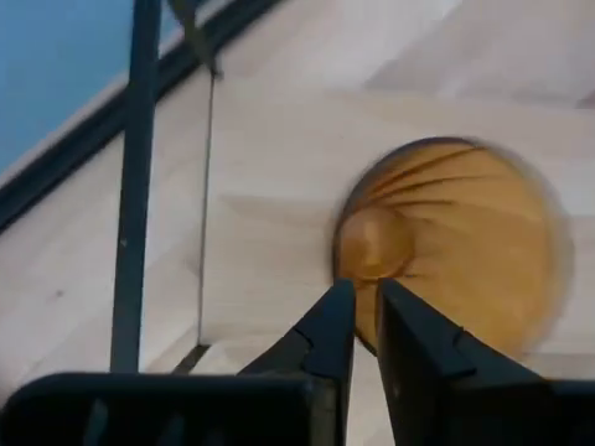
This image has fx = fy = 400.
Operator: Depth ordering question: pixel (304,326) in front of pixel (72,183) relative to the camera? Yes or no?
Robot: Yes.
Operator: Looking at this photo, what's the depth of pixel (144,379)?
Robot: 3.8 cm.
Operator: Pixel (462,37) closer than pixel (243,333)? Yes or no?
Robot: No.
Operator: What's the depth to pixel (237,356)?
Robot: 33.2 cm.
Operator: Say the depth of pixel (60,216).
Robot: 33.9 cm.
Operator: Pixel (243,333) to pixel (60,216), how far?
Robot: 18.0 cm.
